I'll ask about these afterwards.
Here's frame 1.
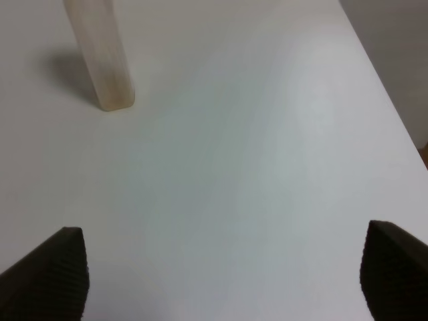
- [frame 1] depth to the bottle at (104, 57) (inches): 14.7
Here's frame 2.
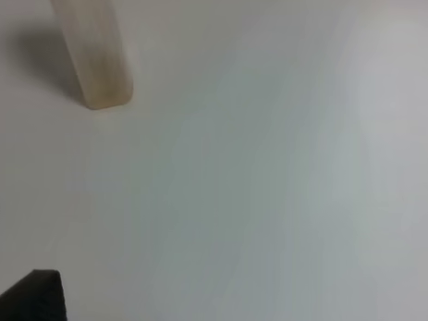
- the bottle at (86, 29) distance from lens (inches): 14.9
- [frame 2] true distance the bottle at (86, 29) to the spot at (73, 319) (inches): 7.2
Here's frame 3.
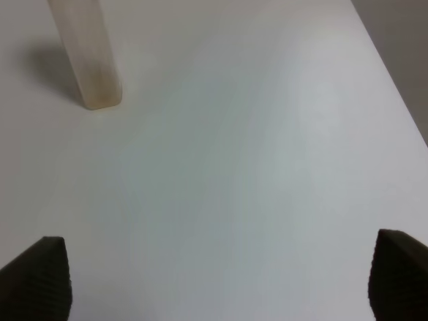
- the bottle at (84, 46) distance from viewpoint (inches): 14.6
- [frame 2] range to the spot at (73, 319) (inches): 12.8
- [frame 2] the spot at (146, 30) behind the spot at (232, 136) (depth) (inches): 2.8
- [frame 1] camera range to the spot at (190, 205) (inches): 14.1
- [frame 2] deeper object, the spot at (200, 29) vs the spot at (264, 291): spot at (200, 29)
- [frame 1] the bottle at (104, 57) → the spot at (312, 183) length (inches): 8.8
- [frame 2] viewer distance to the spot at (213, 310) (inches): 12.9
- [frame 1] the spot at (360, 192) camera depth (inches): 14.8
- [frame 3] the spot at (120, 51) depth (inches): 18.7
